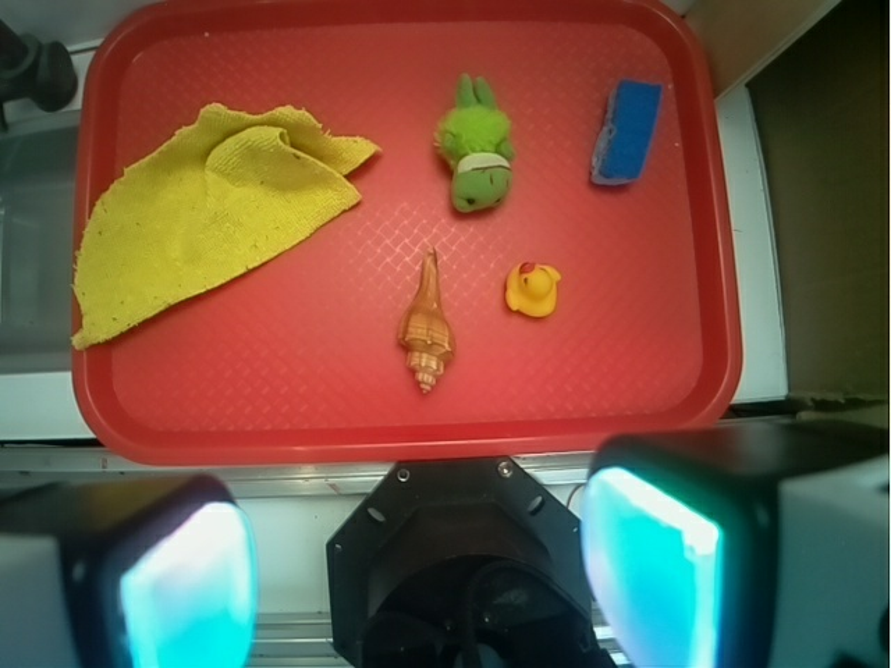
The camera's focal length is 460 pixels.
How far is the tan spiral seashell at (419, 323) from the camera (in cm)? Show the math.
Actual size ~ 2.6 cm
Opposite edges: (401, 327), (445, 318)
Apparent size = sqrt((445 - 401)**2 + (327 - 318)**2) = 45 px
Distance from the camera = focal length * actual size / apparent size = 460 * 2.6 / 45 = 26.6 cm
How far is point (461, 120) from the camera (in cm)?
26.1
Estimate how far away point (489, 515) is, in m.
0.234
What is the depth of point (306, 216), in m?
0.283
